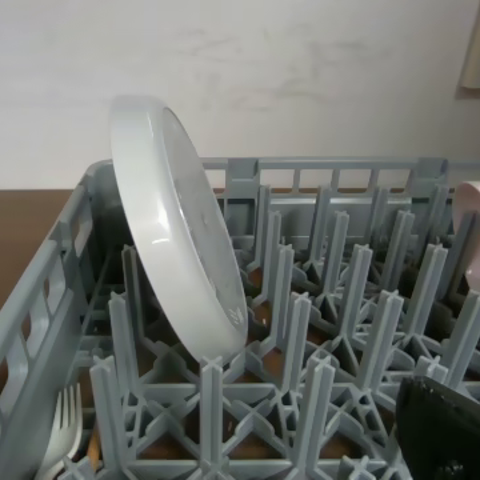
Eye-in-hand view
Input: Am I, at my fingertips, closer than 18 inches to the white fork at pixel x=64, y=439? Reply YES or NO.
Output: YES
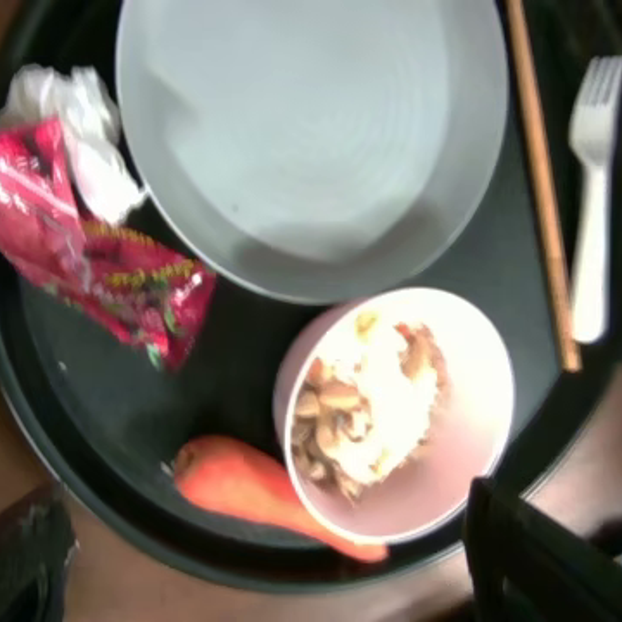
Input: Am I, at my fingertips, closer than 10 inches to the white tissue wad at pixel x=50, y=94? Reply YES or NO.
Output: YES
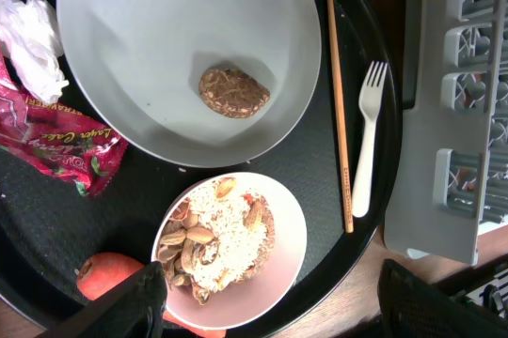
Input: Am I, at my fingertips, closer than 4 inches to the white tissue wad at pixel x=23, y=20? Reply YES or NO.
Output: NO
